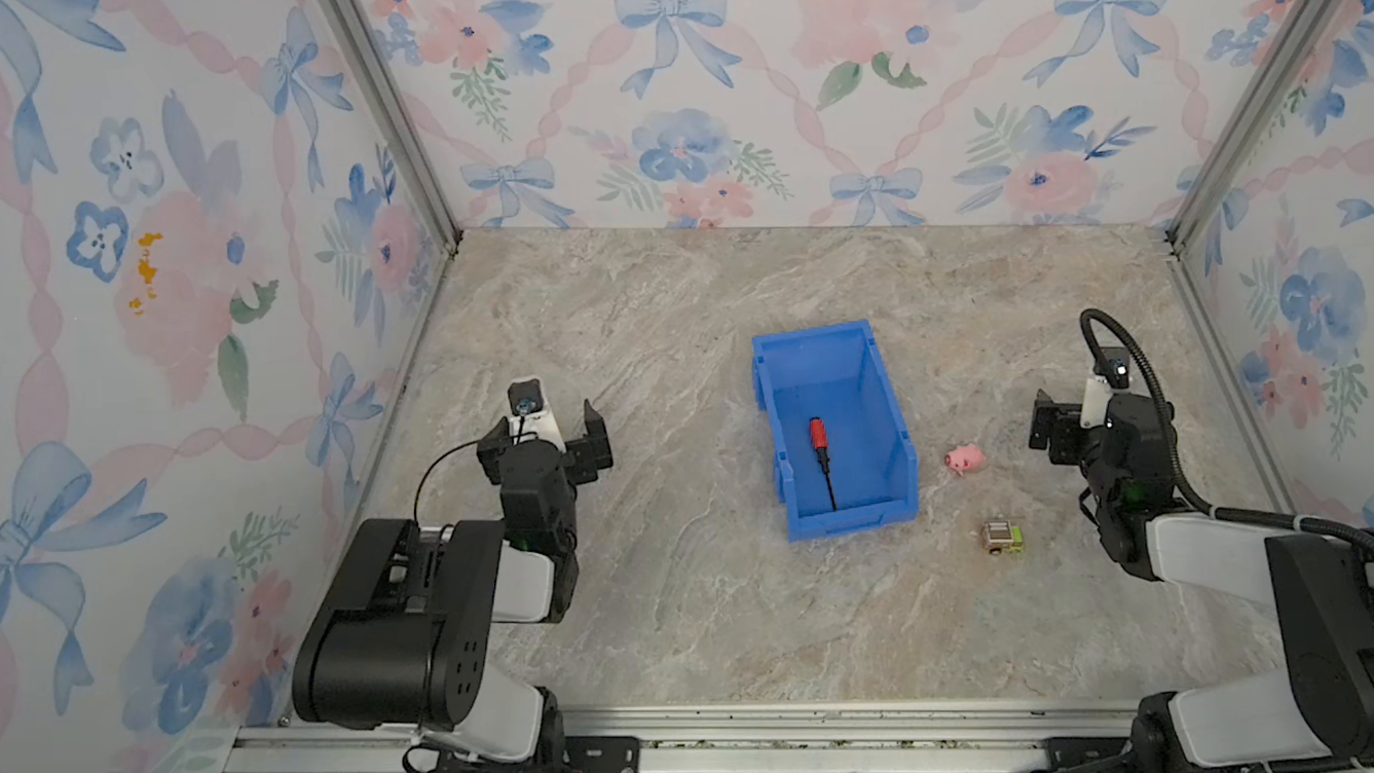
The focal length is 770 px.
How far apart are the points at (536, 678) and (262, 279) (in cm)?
51.9
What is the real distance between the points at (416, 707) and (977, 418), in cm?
75.2
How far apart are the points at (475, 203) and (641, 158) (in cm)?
28.7
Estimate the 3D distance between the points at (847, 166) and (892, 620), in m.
0.645
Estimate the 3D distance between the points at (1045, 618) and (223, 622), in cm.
85.4
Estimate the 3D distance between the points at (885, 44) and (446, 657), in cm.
86.1
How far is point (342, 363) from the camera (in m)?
0.976
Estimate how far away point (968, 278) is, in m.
1.171
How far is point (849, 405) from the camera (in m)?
1.025
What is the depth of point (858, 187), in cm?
120.0
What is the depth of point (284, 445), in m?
0.839
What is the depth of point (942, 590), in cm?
87.8
